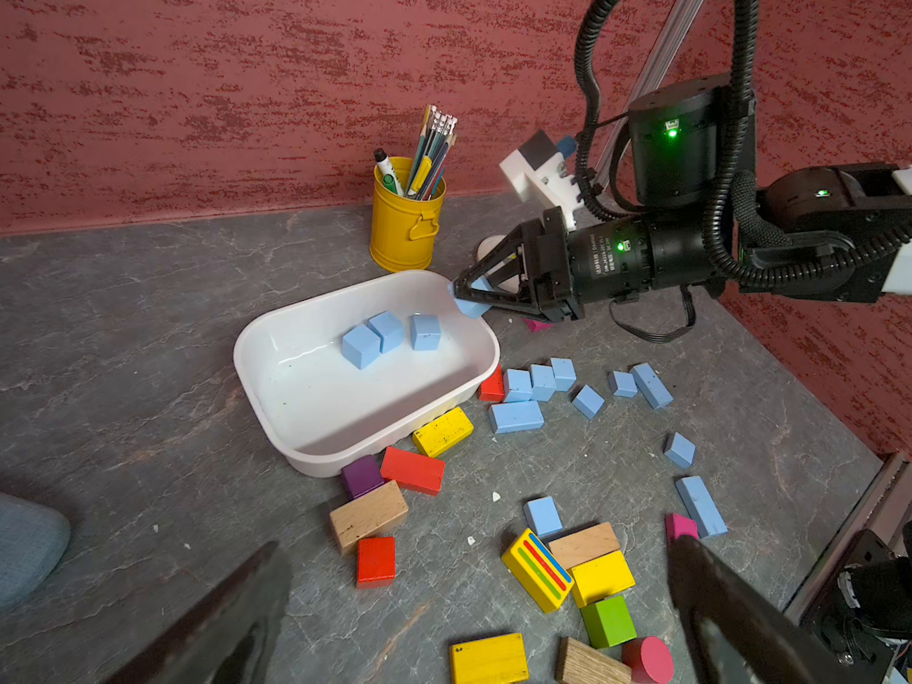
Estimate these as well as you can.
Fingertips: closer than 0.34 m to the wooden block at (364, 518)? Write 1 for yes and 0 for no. 1
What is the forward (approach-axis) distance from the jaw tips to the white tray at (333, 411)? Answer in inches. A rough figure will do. 10
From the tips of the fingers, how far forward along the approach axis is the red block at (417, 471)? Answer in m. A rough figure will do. 0.22
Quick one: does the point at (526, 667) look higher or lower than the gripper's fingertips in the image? lower
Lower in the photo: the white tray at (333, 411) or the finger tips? the finger tips
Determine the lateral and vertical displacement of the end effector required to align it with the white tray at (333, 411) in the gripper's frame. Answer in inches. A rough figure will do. 6 to the left, 6 down
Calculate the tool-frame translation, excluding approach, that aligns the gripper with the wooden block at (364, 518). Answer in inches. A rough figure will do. 4 to the left, 7 down
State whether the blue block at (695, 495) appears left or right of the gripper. right
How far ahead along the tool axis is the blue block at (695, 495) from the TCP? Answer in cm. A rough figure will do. 26
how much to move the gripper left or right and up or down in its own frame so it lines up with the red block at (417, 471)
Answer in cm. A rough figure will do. 6 to the left, 19 down
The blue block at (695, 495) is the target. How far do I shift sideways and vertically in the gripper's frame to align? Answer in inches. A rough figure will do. 10 to the right, 10 down
